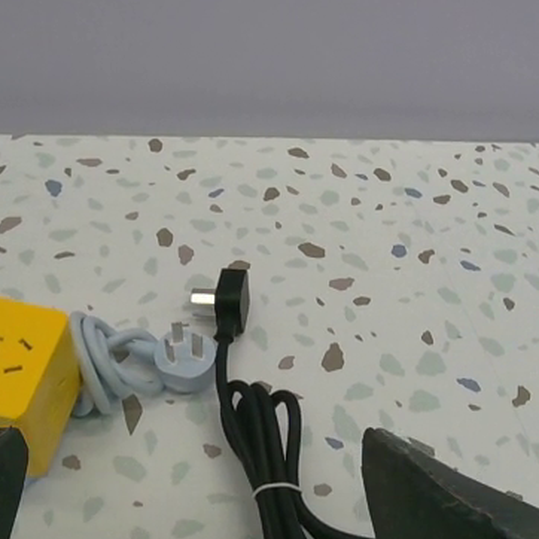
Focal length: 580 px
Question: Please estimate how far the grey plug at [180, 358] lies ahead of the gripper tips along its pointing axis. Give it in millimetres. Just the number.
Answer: 140

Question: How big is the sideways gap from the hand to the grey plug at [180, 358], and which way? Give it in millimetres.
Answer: left 16

